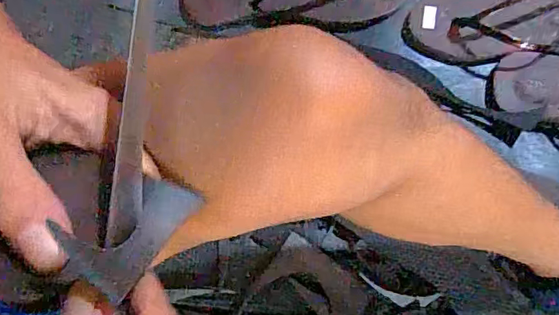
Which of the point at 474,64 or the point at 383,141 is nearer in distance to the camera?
the point at 383,141

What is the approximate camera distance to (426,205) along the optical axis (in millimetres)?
291

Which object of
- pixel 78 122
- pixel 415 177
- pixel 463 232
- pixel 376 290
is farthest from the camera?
pixel 376 290

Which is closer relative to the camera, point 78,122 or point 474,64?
point 78,122

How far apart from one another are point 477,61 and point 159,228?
0.457 meters

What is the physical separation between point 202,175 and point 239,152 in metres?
0.019

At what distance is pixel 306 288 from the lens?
18.62 inches

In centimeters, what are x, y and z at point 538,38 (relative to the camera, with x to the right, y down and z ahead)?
(27.4, -12.4, 53.2)

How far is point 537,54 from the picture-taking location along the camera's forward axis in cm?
52.7

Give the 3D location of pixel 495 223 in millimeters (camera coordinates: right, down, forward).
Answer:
(151, 47, 337)

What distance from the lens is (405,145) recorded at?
239mm

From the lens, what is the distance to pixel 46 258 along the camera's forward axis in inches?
6.73

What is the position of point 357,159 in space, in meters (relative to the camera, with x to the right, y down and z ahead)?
(0.036, 0.001, 0.222)

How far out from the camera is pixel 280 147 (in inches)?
8.09

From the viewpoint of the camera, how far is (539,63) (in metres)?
0.528

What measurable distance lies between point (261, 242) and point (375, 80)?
310 mm

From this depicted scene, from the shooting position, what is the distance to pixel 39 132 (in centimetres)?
19.8

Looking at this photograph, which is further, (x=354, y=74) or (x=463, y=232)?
(x=463, y=232)

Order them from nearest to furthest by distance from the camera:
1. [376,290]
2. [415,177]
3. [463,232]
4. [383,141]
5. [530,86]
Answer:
[383,141] → [415,177] → [463,232] → [376,290] → [530,86]

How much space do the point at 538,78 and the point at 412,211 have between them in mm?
328

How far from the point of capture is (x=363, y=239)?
498mm

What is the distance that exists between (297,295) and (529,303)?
23.9cm

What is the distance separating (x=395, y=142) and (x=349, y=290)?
0.281 metres
